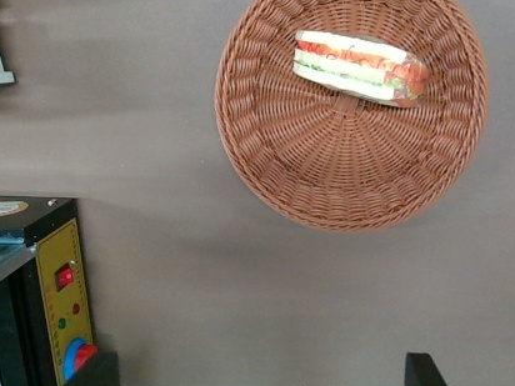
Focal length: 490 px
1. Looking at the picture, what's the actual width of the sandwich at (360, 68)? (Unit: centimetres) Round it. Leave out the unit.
5
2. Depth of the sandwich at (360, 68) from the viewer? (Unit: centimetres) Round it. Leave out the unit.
46
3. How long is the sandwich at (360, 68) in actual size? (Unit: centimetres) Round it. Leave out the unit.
14
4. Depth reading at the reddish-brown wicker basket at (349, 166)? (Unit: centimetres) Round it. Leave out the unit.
58
